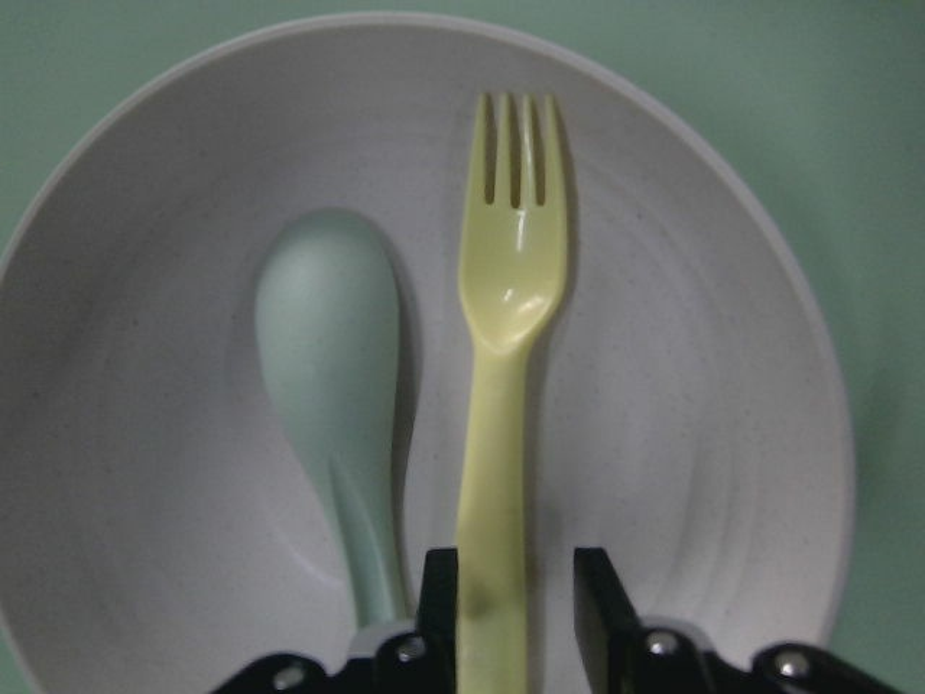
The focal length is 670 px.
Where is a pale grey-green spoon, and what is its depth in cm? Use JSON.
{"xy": [325, 349], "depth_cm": 15.4}
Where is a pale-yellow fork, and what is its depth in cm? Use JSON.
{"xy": [500, 363], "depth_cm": 15.6}
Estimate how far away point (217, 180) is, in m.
0.162
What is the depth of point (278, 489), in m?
0.174
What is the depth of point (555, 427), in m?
0.162
